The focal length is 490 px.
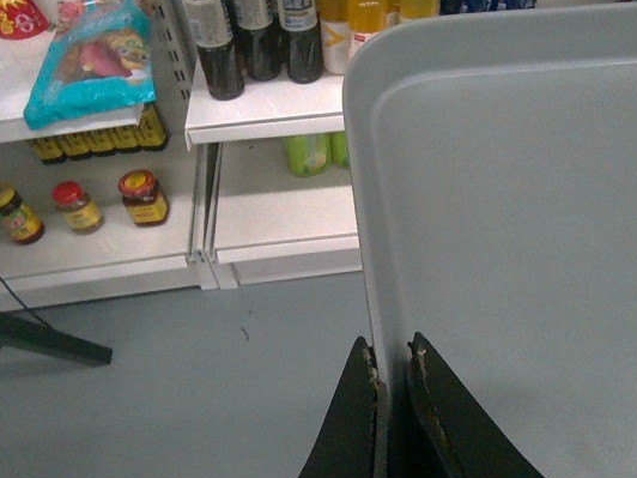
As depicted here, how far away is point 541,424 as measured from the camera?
9.6cm

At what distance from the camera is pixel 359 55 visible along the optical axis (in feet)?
0.472

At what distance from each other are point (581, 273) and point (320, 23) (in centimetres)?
81.4

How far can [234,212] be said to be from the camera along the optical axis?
41.16 inches

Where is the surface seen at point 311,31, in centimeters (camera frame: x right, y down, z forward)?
(-1.1, -35.0, 81.7)

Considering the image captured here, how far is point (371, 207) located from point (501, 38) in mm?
75

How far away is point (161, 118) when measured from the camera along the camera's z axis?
1202 mm

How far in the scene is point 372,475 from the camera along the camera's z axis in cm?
6.6

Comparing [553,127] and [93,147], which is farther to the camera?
[93,147]

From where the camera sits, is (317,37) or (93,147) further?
(93,147)

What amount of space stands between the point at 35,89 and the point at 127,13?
8.78 inches

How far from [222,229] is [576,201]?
93.1 cm

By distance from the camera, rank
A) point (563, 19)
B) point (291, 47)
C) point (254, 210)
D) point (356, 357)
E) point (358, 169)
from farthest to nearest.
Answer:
point (254, 210), point (291, 47), point (563, 19), point (358, 169), point (356, 357)

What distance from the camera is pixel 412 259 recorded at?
123 mm

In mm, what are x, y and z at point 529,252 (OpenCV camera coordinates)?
(54, 3, 120)

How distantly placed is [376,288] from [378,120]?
0.067 metres

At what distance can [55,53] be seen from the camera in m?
0.866

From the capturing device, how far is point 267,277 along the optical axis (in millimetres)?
1121

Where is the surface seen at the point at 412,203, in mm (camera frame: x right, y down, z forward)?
(26, -10, 134)

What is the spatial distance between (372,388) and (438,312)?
4.0cm

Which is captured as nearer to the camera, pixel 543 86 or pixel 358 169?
pixel 358 169

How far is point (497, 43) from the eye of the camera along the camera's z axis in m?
0.152

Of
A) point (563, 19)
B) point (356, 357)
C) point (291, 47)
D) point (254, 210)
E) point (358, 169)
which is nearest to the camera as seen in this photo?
point (356, 357)
